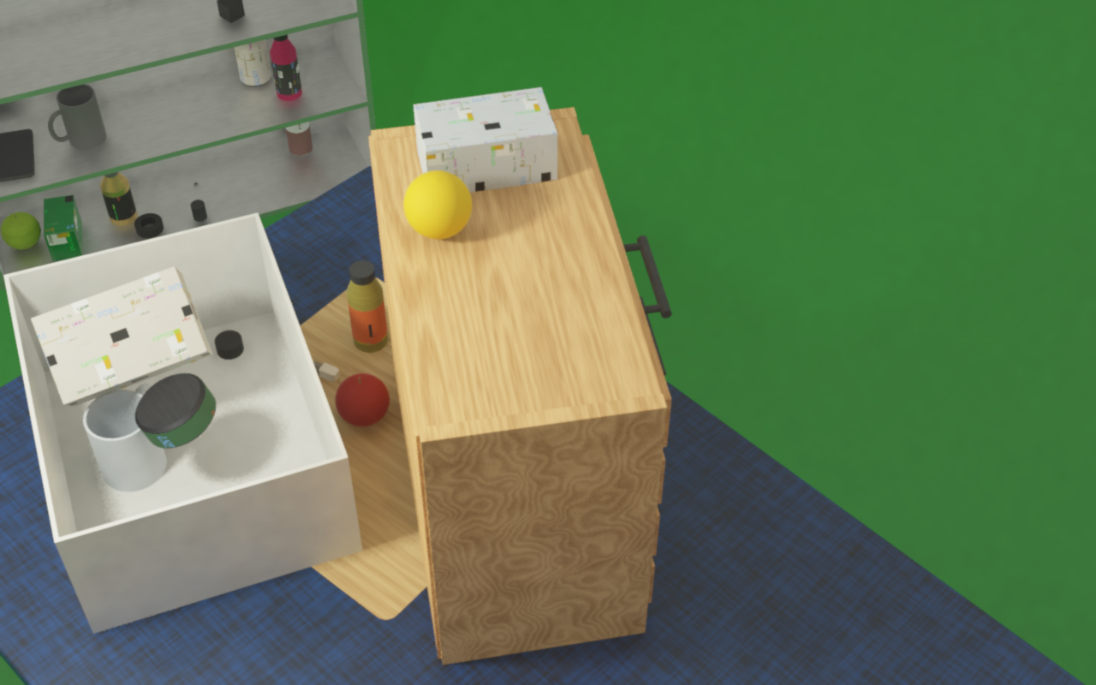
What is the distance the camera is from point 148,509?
1.692 meters

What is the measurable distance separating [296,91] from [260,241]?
136.4cm

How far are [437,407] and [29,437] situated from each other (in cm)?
69.7

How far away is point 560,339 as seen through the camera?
136.5 centimetres

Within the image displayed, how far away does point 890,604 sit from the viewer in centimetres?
161.2

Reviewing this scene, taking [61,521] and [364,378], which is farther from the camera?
[364,378]

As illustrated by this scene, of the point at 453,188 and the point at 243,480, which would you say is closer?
the point at 453,188

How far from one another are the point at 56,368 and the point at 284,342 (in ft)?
1.022

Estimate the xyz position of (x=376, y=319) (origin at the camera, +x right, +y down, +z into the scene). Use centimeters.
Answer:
(-21.2, -2.8, 182.1)

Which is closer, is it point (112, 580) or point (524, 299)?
point (524, 299)

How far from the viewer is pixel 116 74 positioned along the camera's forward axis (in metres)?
2.811

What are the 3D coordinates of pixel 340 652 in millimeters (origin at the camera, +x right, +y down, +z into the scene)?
(-221, 330, 1570)

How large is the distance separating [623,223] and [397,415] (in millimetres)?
1489

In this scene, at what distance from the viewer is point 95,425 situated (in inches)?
66.64

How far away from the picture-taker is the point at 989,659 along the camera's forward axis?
5.141 feet

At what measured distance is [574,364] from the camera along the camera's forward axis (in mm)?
1344

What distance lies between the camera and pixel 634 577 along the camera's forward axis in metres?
1.504

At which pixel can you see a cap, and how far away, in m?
[229, 344], 1.840 m
